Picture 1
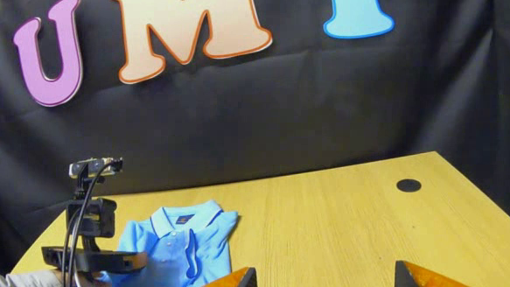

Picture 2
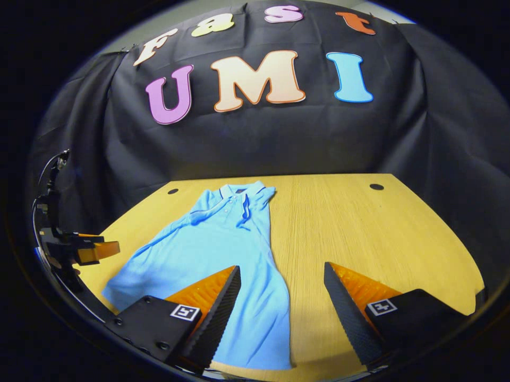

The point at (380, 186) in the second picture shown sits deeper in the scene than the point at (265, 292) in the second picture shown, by 0.25 m.
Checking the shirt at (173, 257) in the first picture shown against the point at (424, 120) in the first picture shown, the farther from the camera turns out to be the point at (424, 120) in the first picture shown.
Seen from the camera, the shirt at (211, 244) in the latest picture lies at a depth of 0.36 m.
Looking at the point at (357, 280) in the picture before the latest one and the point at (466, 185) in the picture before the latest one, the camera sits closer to the point at (357, 280) in the picture before the latest one.
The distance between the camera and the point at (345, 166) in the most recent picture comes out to 0.64 m.
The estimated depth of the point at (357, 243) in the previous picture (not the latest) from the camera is 0.40 m.
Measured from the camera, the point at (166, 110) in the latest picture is 0.61 m away.
